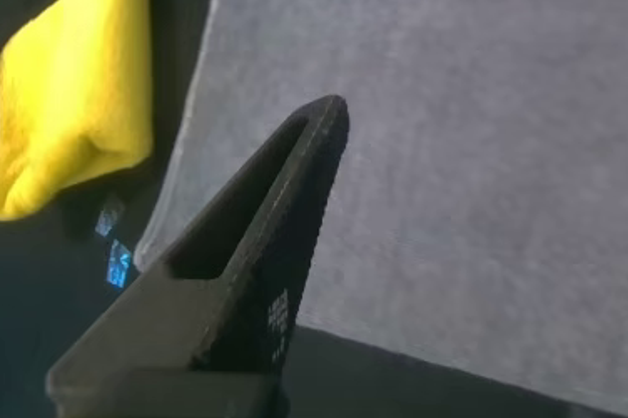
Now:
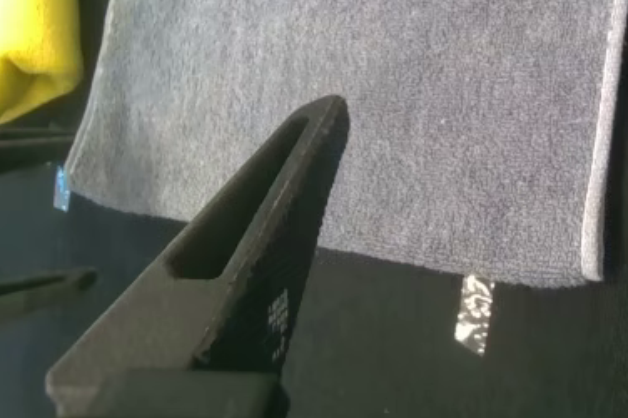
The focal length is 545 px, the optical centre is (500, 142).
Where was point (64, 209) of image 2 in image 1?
[118, 285]
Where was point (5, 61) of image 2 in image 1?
[84, 139]
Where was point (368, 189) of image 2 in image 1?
[475, 308]
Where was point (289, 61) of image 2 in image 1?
[391, 169]
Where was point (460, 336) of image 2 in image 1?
out of view
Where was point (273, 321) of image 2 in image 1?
on the gripper
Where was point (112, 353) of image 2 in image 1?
on the gripper
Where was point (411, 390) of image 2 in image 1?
out of view
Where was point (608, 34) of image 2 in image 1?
out of view
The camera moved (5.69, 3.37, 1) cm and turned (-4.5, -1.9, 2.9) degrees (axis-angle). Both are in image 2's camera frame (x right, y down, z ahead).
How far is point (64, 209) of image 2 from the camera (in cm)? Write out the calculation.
In image 1: (118, 285)
Lens distortion: too large to triangulate
Depth by eye ≈ 35.4 cm
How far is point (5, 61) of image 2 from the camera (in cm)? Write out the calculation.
In image 1: (84, 139)
Lens distortion: too large to triangulate
Depth by eye ≈ 32.5 cm
